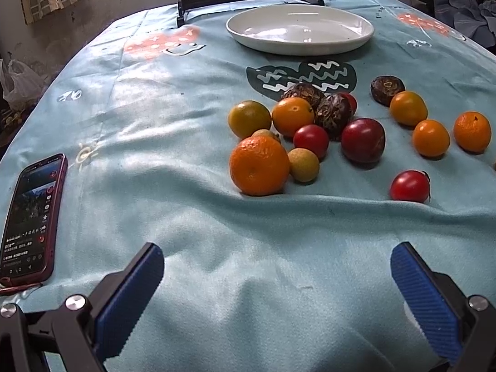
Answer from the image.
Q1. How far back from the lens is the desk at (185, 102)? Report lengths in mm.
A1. 320

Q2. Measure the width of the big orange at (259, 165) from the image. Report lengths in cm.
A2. 4.5

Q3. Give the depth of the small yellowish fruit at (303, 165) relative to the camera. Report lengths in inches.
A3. 8.6

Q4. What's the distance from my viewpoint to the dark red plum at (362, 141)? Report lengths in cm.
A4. 22.1

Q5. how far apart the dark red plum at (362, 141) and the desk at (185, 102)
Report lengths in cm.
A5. 21.3

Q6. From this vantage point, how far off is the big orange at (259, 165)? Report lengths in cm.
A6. 19.8

